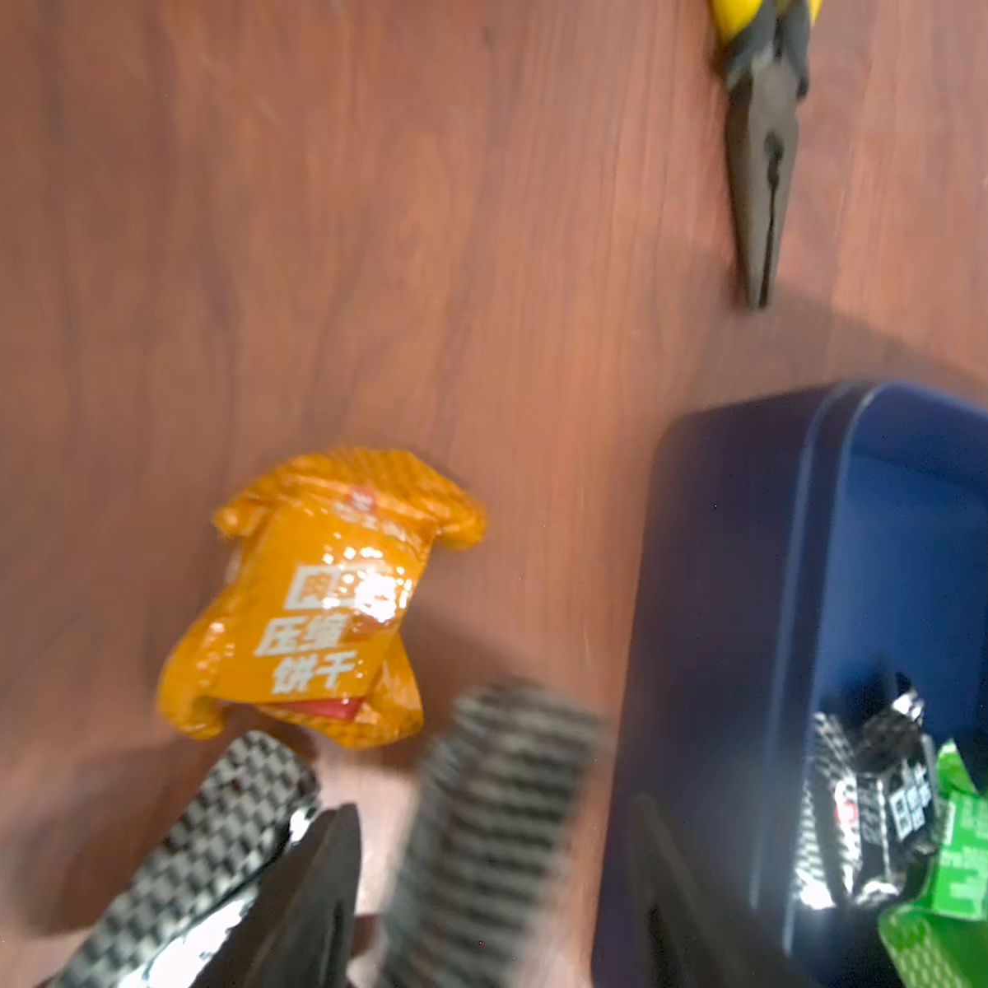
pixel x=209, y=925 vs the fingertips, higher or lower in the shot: Lower
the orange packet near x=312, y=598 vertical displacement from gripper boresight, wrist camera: Up 0.025 meters
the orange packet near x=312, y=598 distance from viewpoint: 0.106 meters
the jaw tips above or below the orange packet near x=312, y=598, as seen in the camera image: Below
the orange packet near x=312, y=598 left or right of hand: Left
